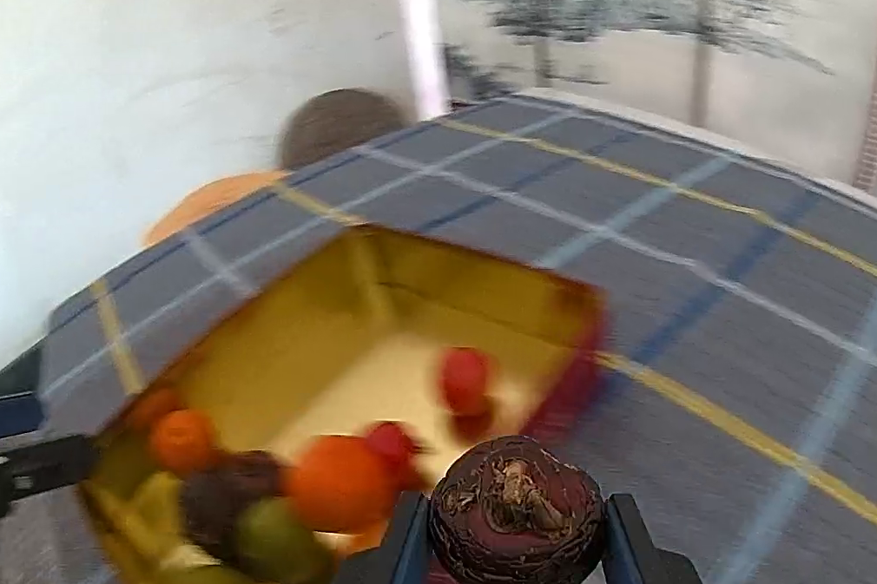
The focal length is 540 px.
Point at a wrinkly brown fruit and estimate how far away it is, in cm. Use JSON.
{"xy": [516, 532], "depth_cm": 10.3}
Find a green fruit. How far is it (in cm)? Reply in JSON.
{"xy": [274, 543], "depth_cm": 18.9}
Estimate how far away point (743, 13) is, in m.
0.79
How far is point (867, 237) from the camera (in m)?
0.37
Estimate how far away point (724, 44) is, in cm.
87.9
